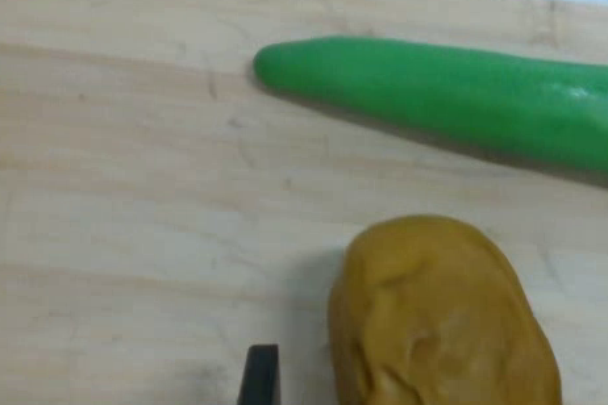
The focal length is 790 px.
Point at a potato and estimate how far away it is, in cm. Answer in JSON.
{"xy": [449, 392], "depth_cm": 17.2}
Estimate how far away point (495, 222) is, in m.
0.246
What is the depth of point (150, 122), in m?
0.253
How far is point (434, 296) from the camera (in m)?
0.181
